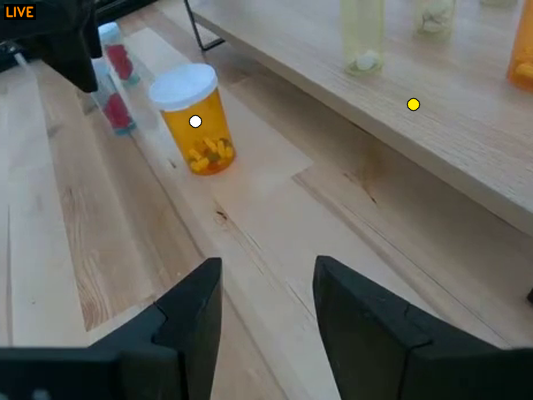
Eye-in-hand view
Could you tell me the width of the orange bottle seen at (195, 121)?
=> 0.040 m
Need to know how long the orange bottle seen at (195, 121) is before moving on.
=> 0.079 m
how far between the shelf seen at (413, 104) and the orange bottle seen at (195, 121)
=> 0.131 m
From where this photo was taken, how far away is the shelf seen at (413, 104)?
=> 0.202 m
